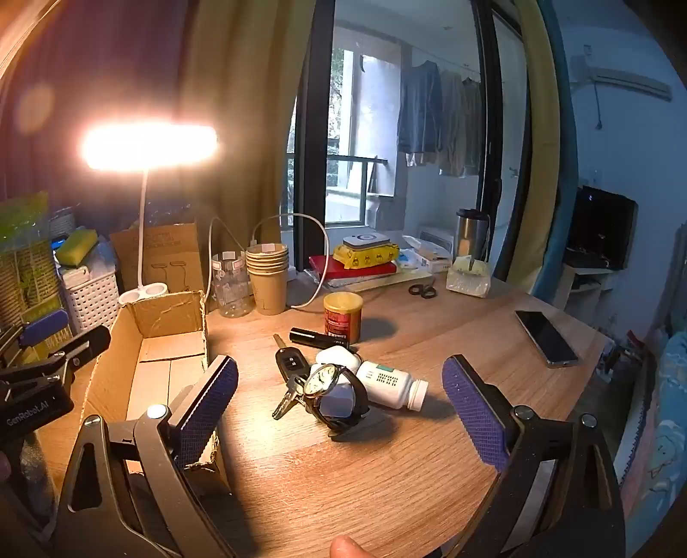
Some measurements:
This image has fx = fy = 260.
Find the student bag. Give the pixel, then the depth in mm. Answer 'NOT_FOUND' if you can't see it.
NOT_FOUND
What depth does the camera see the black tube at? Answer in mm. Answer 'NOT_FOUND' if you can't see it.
369
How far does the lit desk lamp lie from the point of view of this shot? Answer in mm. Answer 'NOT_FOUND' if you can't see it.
202
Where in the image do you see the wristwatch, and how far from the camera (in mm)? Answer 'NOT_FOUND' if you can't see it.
column 335, row 394, 246 mm
